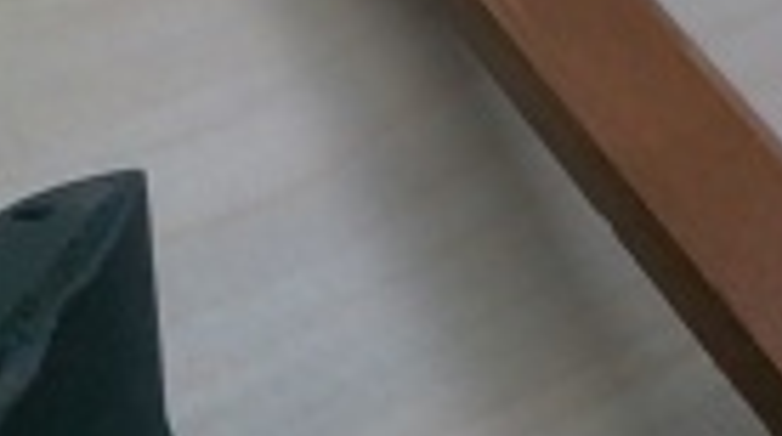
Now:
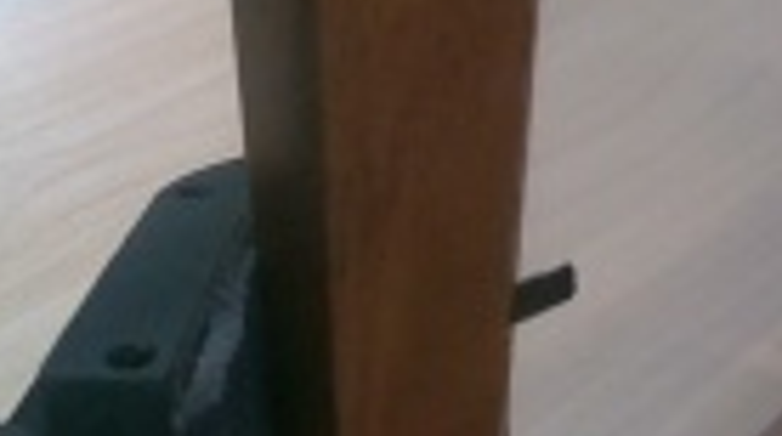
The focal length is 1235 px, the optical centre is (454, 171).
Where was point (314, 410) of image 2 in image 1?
on the gripper
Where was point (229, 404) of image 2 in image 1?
on the gripper
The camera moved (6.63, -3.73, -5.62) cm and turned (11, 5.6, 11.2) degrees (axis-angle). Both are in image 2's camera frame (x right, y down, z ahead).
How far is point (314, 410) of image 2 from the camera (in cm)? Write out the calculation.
Match in image 1: it moves with the camera, so can't triangulate
Depth ≈ 7.9 cm
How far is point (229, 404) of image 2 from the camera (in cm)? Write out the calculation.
Match in image 1: it moves with the camera, so can't triangulate
Depth ≈ 7.5 cm
